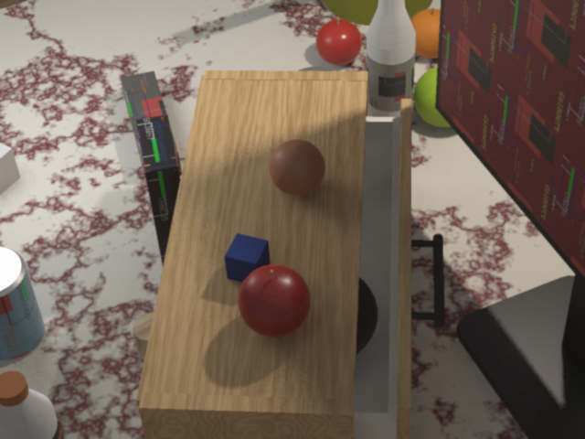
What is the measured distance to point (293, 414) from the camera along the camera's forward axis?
995 millimetres

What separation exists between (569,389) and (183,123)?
2.041 ft

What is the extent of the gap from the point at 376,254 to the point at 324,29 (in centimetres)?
38.8

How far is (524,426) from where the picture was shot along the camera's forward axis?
1167mm

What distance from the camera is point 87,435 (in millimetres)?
1195

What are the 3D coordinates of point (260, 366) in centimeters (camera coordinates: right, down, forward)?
(-2.8, 13.0, 103.0)

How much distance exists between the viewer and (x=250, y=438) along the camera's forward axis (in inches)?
40.40

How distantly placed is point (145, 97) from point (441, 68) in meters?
0.435

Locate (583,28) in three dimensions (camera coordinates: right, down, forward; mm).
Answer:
(244, -160, 973)

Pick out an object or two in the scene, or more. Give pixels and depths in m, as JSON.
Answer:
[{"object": "box", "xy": [160, 174], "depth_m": 1.231}, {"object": "ball", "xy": [297, 167], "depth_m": 1.137}]

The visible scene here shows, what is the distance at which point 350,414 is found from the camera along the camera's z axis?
98.9 cm

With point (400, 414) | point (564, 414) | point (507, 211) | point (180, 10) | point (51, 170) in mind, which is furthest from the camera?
point (180, 10)

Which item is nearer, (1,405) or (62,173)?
(1,405)

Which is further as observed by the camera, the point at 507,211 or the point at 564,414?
the point at 507,211

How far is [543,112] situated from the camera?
1084mm

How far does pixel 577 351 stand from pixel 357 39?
0.565 m

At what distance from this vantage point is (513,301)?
127.9 cm

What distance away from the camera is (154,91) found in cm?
152.3
